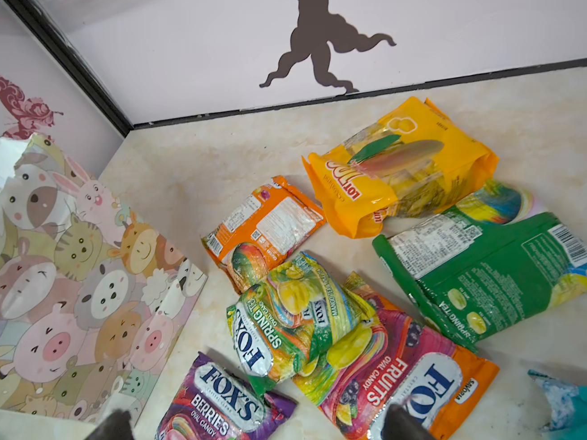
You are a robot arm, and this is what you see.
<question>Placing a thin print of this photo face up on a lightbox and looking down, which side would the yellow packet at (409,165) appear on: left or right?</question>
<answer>Right</answer>
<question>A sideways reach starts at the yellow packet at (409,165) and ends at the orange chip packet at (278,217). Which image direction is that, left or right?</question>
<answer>Left</answer>
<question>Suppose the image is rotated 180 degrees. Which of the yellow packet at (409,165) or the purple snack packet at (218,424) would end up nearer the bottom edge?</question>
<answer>The yellow packet</answer>
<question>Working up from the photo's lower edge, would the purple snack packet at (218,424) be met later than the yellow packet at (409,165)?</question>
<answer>No</answer>
